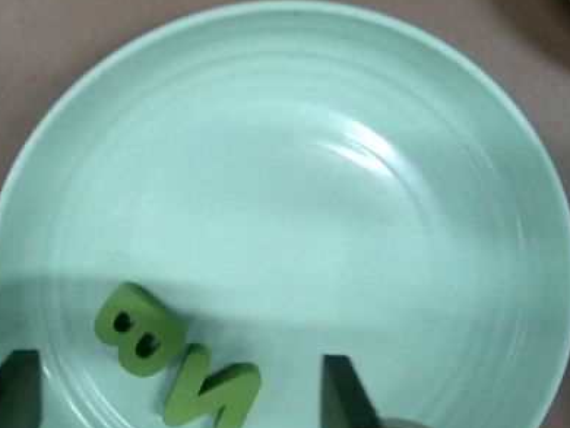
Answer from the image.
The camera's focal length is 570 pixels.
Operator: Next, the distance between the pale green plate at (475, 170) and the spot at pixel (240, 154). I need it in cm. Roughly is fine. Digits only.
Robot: 8
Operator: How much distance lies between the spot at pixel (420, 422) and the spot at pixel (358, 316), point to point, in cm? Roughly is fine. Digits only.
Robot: 5
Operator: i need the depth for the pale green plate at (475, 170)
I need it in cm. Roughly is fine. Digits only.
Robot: 20
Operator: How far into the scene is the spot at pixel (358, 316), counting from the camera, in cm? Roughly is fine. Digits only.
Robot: 22
